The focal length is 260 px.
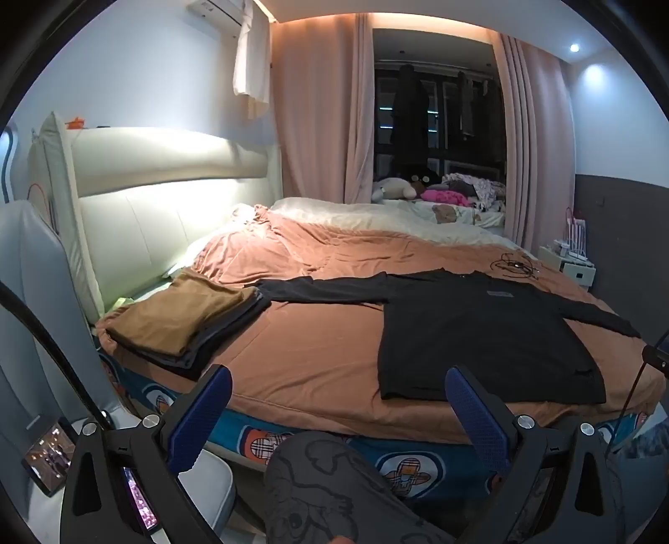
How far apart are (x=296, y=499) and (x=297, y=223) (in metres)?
1.22

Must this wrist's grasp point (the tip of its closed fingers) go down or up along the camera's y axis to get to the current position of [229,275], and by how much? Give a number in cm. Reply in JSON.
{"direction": "up", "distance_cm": 8.6}

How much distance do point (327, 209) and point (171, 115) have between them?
1.09 metres

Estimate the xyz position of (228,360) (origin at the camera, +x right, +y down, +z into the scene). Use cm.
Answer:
(-20.0, 13.4, 44.7)

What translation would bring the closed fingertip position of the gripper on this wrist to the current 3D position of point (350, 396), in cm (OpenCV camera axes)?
(2.5, 13.1, 24.7)

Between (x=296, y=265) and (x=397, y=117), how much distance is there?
5.904ft

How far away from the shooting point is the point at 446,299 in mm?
701

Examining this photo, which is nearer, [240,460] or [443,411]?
[443,411]

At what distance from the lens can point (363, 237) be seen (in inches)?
50.27

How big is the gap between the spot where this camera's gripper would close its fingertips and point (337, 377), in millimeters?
309

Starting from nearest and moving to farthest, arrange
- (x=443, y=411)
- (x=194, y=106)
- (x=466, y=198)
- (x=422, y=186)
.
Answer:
(x=443, y=411) → (x=194, y=106) → (x=466, y=198) → (x=422, y=186)

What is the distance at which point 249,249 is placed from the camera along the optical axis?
91.7 cm

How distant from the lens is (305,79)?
1.49m

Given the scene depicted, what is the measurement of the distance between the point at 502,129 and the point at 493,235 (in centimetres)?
126.8

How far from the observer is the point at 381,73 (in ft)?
6.71

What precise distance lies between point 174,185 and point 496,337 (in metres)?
1.26

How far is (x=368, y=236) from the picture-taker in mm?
1273

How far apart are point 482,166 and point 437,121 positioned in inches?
27.17

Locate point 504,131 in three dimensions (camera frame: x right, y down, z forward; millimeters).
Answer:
(1487, -1385, 1556)

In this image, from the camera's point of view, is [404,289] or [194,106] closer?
[404,289]

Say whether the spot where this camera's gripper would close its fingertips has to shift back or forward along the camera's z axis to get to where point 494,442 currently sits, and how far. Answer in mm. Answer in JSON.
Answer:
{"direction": "back", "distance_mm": 72}

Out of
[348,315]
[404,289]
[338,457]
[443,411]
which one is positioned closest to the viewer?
[338,457]

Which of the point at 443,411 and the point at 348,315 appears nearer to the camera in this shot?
the point at 443,411

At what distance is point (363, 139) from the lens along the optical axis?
1.62 m

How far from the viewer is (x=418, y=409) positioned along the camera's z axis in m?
0.34

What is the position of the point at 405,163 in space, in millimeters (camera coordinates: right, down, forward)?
(639, -1138, 2048)

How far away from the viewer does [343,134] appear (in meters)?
1.66
